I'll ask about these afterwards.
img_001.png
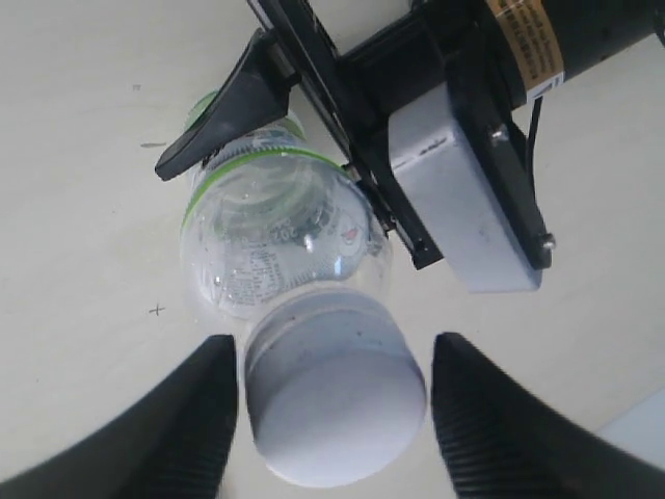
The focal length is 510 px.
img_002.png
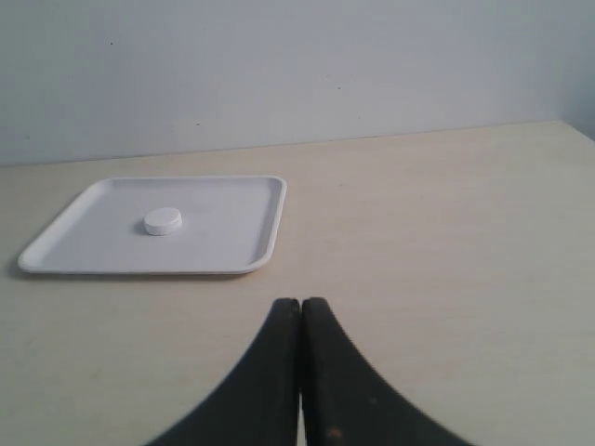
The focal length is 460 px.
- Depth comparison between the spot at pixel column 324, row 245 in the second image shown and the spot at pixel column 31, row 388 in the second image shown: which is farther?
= spot at pixel column 324, row 245 in the second image shown
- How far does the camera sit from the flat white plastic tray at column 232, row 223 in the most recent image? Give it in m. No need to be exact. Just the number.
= 0.51
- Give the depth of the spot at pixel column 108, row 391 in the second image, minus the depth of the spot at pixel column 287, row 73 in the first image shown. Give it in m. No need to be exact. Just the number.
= 0.13
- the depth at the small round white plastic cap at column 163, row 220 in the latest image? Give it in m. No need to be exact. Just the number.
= 0.51
